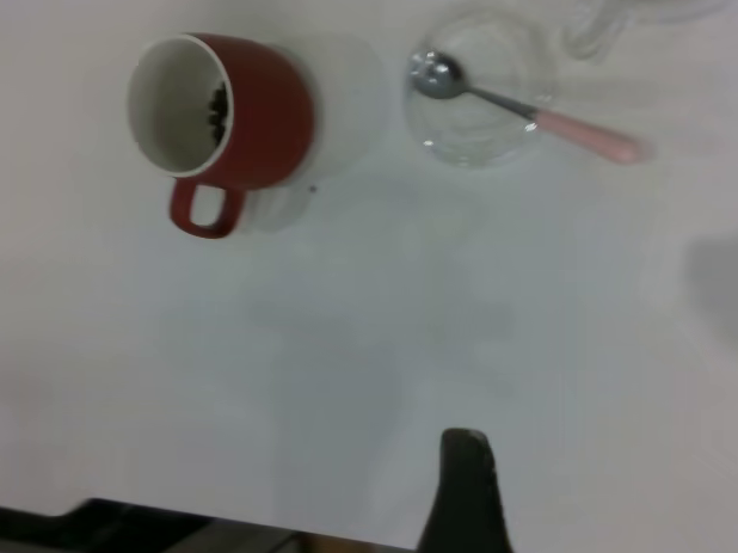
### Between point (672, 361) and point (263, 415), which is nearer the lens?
Point (672, 361).

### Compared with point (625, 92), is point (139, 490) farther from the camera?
Yes.

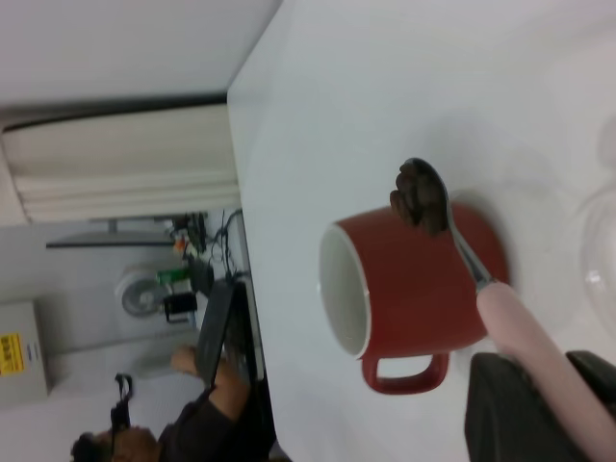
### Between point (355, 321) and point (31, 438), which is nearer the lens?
Point (355, 321).

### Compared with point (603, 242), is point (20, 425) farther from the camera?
Yes.

